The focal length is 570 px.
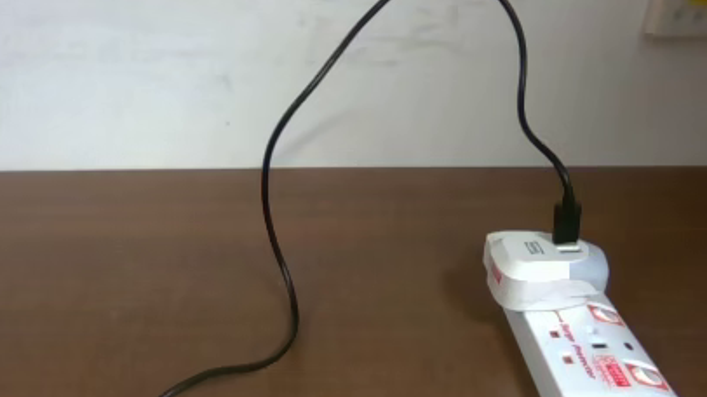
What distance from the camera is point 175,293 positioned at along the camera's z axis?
1.345 feet

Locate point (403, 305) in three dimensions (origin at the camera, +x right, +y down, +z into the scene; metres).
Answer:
(0.035, 0.077, 0.406)

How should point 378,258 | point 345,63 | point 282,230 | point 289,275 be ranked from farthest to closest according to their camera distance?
point 345,63 → point 282,230 → point 378,258 → point 289,275

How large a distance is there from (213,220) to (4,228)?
0.19 meters

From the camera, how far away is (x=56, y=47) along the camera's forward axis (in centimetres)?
55.5

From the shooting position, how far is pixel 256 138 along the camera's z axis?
0.61m

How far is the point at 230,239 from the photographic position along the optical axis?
0.48 metres

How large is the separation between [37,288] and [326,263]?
0.731ft

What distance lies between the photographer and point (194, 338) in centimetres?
36.4

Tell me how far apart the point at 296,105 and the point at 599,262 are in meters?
0.34

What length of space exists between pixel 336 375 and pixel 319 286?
0.312 ft

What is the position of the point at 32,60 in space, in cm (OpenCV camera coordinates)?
(-32.6, -14.1, 55.8)

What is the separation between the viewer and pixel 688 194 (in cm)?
59.1

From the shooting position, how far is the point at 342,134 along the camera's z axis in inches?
24.26

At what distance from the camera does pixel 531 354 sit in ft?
1.11

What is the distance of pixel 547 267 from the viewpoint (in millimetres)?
353

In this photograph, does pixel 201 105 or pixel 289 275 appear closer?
pixel 289 275

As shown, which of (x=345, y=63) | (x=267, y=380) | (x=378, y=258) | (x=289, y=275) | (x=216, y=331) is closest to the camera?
(x=267, y=380)

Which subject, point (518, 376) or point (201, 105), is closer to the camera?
point (518, 376)

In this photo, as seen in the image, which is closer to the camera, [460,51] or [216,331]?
[216,331]

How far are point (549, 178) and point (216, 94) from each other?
1.183 feet

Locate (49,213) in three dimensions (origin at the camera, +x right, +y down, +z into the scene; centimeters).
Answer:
(-28.9, 1.4, 51.7)

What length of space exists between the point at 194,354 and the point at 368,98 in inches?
13.48
